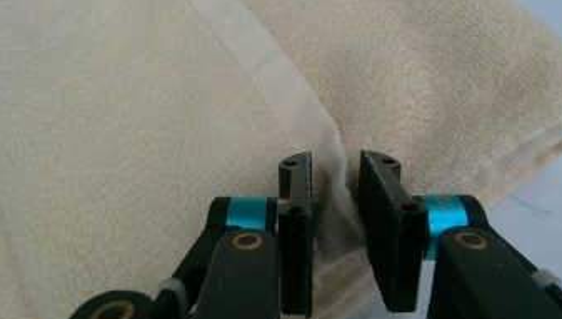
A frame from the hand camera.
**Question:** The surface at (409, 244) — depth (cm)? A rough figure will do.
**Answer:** 7 cm

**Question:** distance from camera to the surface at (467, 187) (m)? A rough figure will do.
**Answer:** 0.09 m

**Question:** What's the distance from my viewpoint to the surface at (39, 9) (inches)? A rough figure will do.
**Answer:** 7 in

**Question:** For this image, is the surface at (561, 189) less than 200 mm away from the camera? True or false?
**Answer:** True

